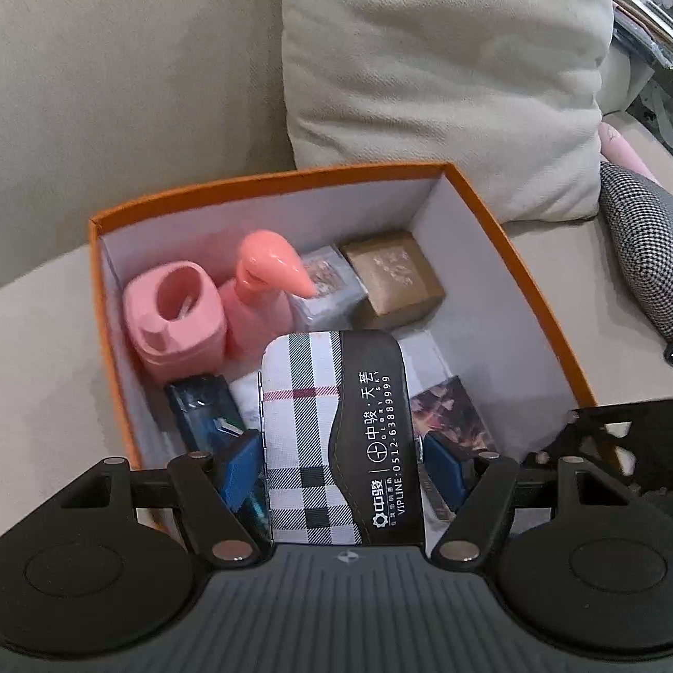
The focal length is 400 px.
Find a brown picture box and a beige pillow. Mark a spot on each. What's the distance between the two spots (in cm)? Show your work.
Brown picture box: at (392, 267), depth ≈ 25.0 cm
Beige pillow: at (493, 87), depth ≈ 25.5 cm
Gap across the image ≈ 18.7 cm
Depth gap = 25.5 − 25.0 = 0.5 cm
Straight-line distance = √(gap across the image² + depth gap²) = √(18.7² + 0.5²) = 18.7 cm
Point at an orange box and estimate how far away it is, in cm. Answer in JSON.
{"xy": [493, 333], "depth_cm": 24.2}
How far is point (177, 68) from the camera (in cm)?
21.3
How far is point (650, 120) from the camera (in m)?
0.656
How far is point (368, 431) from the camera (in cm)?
14.0
